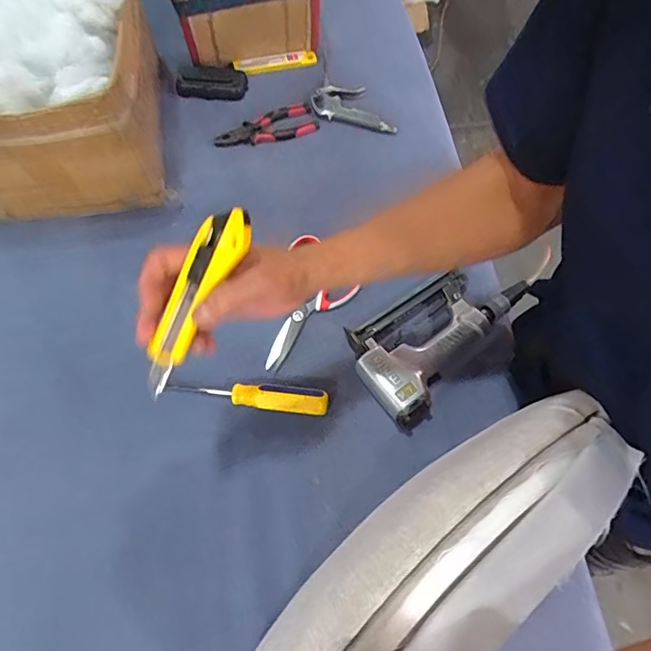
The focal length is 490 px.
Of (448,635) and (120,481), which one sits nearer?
(448,635)

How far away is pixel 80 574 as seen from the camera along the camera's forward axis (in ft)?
1.701

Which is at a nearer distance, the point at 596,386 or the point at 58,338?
the point at 596,386

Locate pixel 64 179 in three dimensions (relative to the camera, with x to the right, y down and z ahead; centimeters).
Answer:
(-32.6, -18.3, 61.0)

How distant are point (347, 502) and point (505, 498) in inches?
9.37

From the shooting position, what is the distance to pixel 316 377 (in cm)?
59.9

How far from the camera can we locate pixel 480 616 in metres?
0.325

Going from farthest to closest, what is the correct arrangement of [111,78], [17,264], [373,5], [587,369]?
[373,5] > [17,264] > [111,78] > [587,369]

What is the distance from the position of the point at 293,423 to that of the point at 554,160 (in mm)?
386

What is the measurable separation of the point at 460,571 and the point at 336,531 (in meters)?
0.232

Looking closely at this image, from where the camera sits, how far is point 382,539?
384 mm

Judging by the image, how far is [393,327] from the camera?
0.626 meters

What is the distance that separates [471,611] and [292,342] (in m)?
0.360

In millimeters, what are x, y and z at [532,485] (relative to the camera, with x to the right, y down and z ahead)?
(155, 120, 367)

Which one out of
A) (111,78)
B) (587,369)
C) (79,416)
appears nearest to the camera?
(587,369)

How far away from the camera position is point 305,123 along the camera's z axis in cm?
74.6

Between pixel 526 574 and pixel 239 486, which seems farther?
pixel 239 486

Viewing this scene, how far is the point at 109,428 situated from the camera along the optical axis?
57.4 cm

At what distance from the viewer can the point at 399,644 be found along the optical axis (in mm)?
327

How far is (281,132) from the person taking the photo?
28.82 inches

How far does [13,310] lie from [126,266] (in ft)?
0.474

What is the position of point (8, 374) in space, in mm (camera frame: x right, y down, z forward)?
(-376, 58, 578)

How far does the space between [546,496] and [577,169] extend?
23.2 cm
